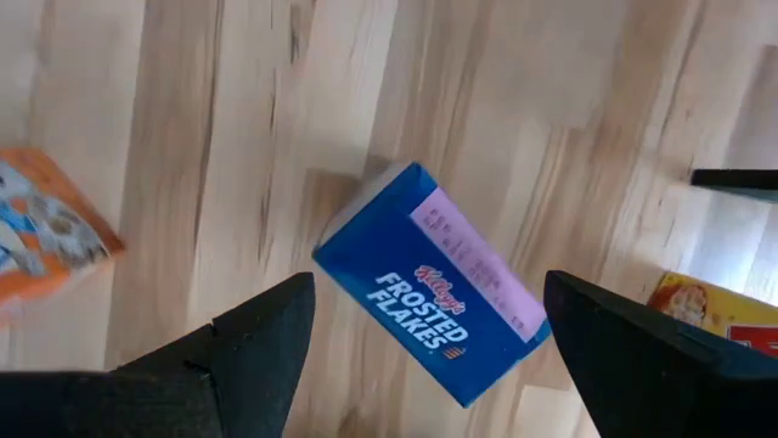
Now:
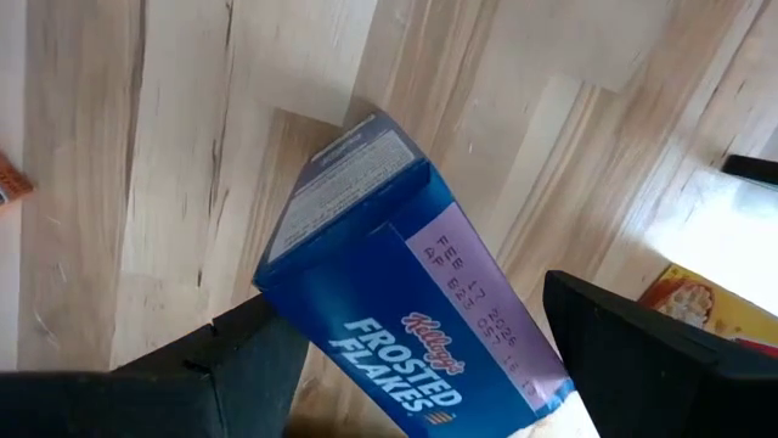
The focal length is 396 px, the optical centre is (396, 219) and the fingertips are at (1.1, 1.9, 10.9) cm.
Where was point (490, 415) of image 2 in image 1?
[491, 348]
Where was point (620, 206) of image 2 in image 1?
[607, 223]
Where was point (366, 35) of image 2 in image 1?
[375, 106]
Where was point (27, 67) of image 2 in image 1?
[128, 159]
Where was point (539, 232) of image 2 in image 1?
[539, 251]
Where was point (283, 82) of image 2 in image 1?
[315, 150]
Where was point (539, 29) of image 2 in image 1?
[509, 89]
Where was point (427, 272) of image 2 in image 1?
[426, 235]
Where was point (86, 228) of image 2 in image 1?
[162, 278]
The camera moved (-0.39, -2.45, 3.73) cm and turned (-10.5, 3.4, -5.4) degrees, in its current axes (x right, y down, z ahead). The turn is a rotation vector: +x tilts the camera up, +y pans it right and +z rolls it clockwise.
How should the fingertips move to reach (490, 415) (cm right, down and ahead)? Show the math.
Match in image 1: (491, 348)
Lens distortion: small
With the camera's turn undone = (491, 348) rotated by (10.5, -3.4, 5.4) degrees = (454, 277)
Parallax in y = 277 - 415 = -138 px
Pixels from centre = 277 - 219 = 58 px
Depth = (focal length * move down - pixels from centre * move ahead) / parallax = (396 * (-2.45) - 58 * 3.73) / (-138) = (-970.2 - 216.34) / (-138) = -1186.54 / (-138) = 8.6 cm
Right of the camera = (x - centre x) * depth / focal length = (490 - 396) * 8.6 / 396 = 2.0 cm
Down from the camera = (y - centre y) * depth / focal length = (415 - 219) * 8.6 / 396 = 4.3 cm
From the fingertips = (right, down, depth) - fingertips = (2.0, 4.3, 8.6) - (1.1, 1.9, 10.9) = (0.9, 2.4, -2.3) cm
Would closing now pinch that exact spot? maybe
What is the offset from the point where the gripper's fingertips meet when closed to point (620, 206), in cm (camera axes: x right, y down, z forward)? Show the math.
Match in image 1: (607, 223)
Lens distortion: small
With the camera's turn undone = (607, 223) rotated by (10.5, -3.4, 5.4) degrees = (582, 169)
Parallax in x = 582 - 620 = -38 px
Pixels from centre = 582 - 396 = 186 px
Depth = (focal length * move right - pixels from centre * move ahead) / parallax = (396 * (-0.39) - 186 * 3.73) / (-38) = (-154.44 - 693.78) / (-38) = -848.22 / (-38) = 22.3 cm
Right of the camera = (x - centre x) * depth / focal length = (620 - 396) * 22.3 / 396 = 12.6 cm
Down from the camera = (y - centre y) * depth / focal length = (206 - 219) * 22.3 / 396 = -0.7 cm
From the fingertips = (right, down, depth) - fingertips = (12.6, -0.7, 22.3) - (1.1, 1.9, 10.9) = (11.5, -2.6, 11.4) cm
Would closing now pinch that exact spot? no
